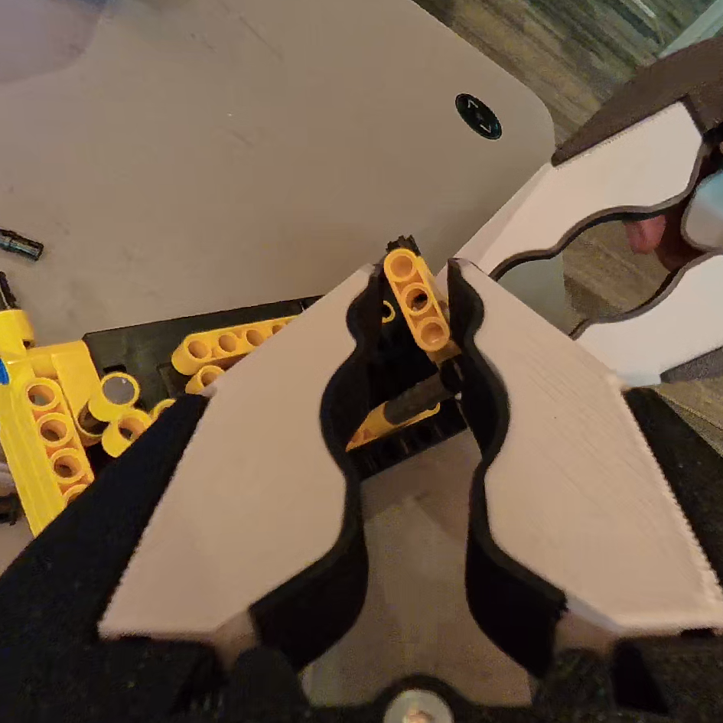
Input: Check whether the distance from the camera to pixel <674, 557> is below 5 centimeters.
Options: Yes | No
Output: No
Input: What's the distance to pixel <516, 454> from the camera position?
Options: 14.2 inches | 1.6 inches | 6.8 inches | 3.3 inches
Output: 3.3 inches
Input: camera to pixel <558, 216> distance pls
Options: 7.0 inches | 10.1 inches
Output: 7.0 inches
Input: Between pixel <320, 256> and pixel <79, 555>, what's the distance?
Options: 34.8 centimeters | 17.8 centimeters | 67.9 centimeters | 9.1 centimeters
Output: 17.8 centimeters
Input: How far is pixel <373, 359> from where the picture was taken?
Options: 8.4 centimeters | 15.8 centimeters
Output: 15.8 centimeters
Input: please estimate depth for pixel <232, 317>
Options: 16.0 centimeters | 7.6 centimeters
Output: 16.0 centimeters
